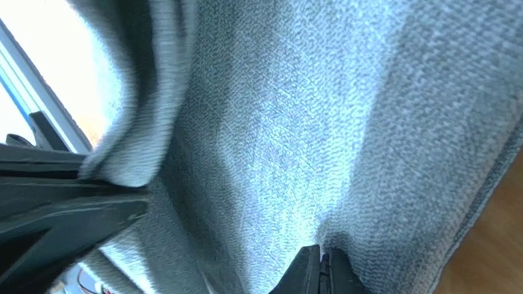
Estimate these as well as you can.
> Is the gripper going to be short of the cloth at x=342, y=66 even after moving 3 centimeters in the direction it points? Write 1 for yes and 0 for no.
0
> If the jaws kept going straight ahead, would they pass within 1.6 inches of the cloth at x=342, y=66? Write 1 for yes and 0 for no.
0
